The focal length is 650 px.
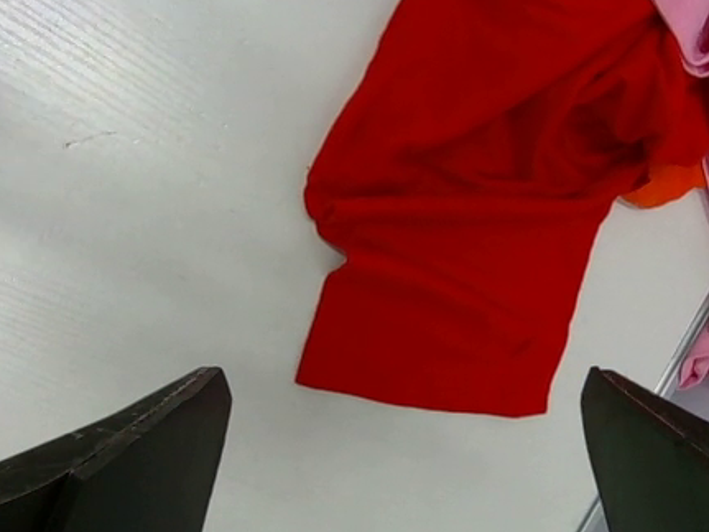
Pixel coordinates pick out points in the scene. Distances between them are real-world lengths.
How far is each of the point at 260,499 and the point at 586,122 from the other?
0.888ft

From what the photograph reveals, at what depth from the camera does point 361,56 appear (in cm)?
32.6

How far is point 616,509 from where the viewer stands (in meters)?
0.119

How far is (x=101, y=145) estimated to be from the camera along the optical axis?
294 mm

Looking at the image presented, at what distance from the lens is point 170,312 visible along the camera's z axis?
1.038ft

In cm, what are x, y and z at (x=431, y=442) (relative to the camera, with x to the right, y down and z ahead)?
(4.6, 10.5, 38.0)

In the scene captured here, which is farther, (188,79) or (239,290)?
(239,290)

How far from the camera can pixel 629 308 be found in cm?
41.5

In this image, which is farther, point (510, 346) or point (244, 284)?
point (510, 346)

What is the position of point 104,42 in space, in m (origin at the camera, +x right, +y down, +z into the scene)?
(-0.106, -0.095, 0.288)

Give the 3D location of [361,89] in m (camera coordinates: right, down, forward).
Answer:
(0.004, -0.086, 0.322)

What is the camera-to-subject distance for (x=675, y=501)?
9.2 cm

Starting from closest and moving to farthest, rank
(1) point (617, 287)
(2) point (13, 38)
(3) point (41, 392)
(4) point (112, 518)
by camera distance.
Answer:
(4) point (112, 518)
(2) point (13, 38)
(3) point (41, 392)
(1) point (617, 287)

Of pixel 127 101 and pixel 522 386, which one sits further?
pixel 522 386

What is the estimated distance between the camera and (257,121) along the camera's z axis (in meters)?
0.315

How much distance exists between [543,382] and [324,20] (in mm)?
243

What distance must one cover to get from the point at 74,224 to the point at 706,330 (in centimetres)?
41.7

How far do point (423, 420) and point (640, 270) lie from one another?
0.575 ft

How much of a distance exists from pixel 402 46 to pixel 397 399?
0.187 metres

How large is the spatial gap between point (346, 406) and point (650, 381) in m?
0.224

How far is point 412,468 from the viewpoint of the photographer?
0.378 m

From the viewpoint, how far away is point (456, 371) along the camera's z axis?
371mm

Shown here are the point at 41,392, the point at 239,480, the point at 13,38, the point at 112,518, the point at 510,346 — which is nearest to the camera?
the point at 112,518
